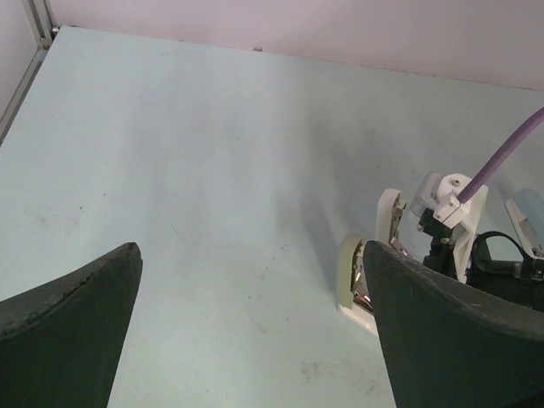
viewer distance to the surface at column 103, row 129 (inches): 20.3
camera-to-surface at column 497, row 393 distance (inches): 2.7
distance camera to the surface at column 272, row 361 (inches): 15.4
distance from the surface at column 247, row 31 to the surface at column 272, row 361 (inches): 21.1
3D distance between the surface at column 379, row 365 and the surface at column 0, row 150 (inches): 20.8
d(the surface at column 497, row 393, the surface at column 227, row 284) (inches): 14.7
